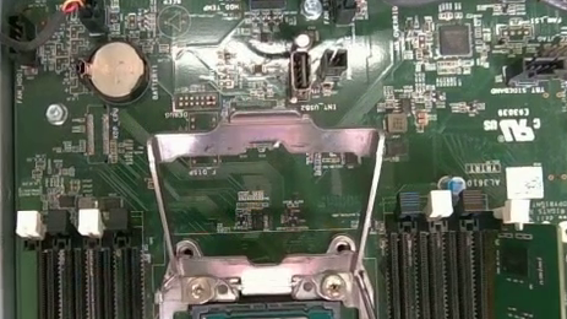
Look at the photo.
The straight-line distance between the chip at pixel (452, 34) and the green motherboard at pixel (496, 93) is 2.7 cm.
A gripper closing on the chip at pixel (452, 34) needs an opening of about 1.2 cm.
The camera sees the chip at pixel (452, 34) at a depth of 17.6 cm.
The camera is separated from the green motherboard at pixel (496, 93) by 17.5 cm.
